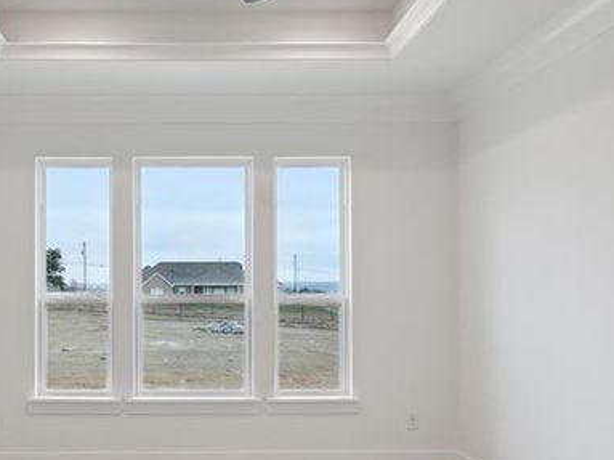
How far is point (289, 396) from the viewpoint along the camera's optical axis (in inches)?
189

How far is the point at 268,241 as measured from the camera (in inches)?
193

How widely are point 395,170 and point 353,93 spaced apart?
618 millimetres

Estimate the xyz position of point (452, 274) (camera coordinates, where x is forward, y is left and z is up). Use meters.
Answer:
(5.04, -1.00, -0.34)

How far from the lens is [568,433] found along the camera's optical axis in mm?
3643

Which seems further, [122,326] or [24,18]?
[122,326]

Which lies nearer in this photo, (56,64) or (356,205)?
(56,64)

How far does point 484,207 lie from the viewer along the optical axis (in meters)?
4.66

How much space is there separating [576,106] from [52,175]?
3299 millimetres

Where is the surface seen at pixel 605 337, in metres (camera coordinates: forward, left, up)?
(3.40, -1.36, -0.52)

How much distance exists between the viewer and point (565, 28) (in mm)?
3660

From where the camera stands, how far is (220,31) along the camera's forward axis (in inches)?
162

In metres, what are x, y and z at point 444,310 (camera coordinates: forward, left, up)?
(5.00, -0.94, -0.58)

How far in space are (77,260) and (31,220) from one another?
432mm

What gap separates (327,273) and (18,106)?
2462 mm

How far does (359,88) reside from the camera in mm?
4749

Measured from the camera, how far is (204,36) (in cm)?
410

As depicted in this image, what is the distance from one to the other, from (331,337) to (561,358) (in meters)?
1.69

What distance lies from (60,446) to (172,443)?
2.56 ft

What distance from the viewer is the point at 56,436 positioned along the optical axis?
14.6 feet
